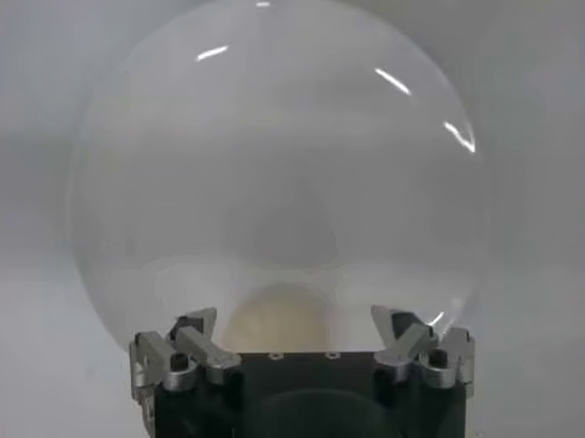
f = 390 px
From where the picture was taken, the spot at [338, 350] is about 30.8 cm away.
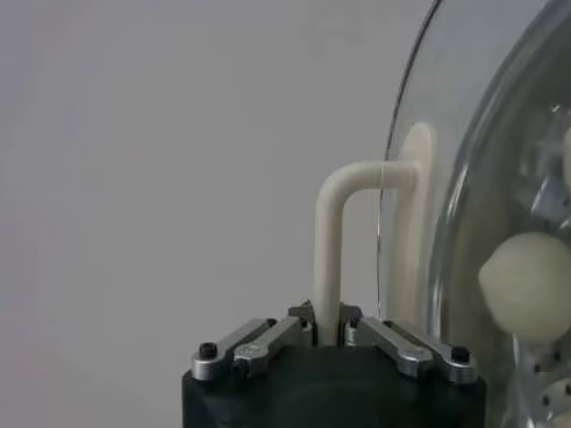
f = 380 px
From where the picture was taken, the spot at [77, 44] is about 52.5 cm away.
